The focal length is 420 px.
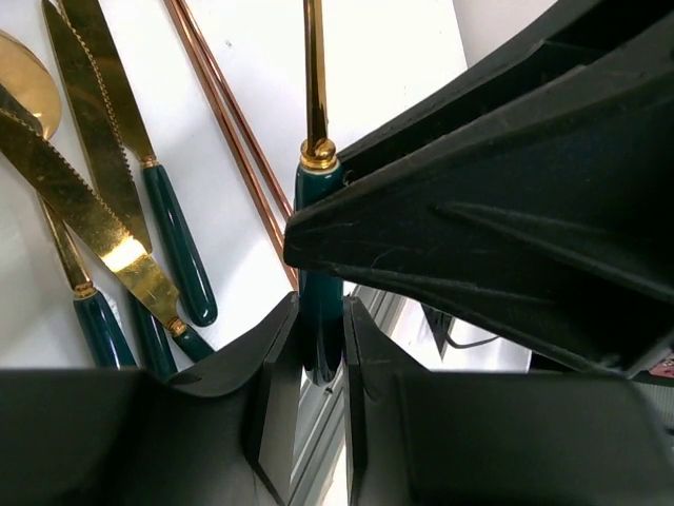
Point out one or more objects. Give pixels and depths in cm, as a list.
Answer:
- teal handle (318, 306): 11.4 cm

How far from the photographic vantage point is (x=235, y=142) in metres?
0.23

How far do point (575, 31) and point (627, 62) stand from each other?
0.076 ft

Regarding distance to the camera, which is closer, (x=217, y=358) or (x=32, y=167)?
(x=217, y=358)

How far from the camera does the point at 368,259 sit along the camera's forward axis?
0.309 feet

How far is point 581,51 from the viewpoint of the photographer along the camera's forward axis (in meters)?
0.08

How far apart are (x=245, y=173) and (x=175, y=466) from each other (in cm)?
21.3

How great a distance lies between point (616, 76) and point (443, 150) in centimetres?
2.8

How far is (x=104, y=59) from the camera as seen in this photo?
0.17 m

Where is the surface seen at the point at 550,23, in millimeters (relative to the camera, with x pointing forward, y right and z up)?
(86, 45, 49)

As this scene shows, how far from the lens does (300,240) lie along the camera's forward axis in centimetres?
9.3

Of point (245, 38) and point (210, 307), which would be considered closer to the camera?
point (210, 307)

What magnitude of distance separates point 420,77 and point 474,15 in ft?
0.62

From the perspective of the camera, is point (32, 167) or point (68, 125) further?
point (68, 125)

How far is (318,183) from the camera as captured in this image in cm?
9.1

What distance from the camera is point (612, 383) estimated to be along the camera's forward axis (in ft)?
0.11

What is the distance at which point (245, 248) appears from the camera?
0.24 metres

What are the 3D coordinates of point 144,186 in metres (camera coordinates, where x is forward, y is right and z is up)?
(0.190, -0.089, 0.033)
